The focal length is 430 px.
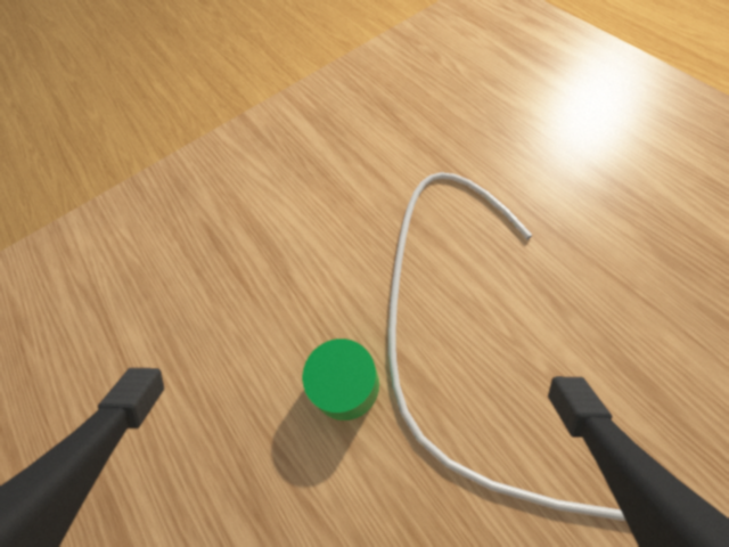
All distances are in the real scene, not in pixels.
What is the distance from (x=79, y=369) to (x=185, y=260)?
4.53 inches

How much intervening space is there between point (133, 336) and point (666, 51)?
194.1 cm

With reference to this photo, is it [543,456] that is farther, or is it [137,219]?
[137,219]

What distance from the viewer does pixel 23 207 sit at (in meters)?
1.521

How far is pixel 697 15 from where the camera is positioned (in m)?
1.606

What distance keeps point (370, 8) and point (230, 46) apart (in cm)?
63.1

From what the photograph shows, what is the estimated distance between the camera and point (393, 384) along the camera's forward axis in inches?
11.56

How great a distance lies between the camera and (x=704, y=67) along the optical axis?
1476 millimetres

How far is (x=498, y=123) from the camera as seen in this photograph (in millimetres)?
403

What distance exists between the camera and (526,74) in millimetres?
430

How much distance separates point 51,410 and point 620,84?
0.564m

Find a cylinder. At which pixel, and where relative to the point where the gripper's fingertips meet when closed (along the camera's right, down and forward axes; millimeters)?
(341, 378), offset (-13, 39, 163)

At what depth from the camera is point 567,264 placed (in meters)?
0.327

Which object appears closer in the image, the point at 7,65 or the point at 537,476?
the point at 537,476

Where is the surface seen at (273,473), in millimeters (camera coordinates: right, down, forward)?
(-60, 131, 280)

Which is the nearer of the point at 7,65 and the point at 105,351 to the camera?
the point at 105,351

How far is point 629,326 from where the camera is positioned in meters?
0.299

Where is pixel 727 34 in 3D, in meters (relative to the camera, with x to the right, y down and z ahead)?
(1.313, -0.864, 1.540)
